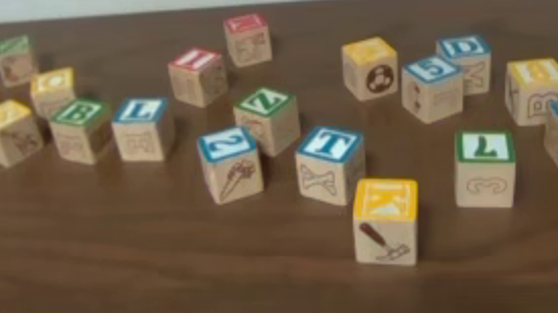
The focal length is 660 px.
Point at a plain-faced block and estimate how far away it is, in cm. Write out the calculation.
Position in the image: (331, 151)
Edges: (324, 200), (336, 128)
Apparent span = √((336 - 324)² + (200 - 128)²) = 73 px
Physical span ≈ 4.1 cm
Distance from the camera = focal length · physical span / apparent span = 660 · 4.1 / 73 = 37.1 cm
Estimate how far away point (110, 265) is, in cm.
35.0
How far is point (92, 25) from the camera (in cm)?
63.4
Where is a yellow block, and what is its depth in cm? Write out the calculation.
Position in the image: (384, 194)
Edges: (356, 200), (416, 200)
Apparent span = 416 - 356 = 60 px
Physical span ≈ 2.9 cm
Distance from the camera = focal length · physical span / apparent span = 660 · 2.9 / 60 = 31.9 cm
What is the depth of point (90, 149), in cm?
42.4
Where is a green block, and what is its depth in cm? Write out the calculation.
Position in the image: (483, 145)
Edges: (457, 146), (512, 146)
Apparent span = 512 - 457 = 55 px
Physical span ≈ 2.8 cm
Distance from the camera = focal length · physical span / apparent span = 660 · 2.8 / 55 = 33.6 cm
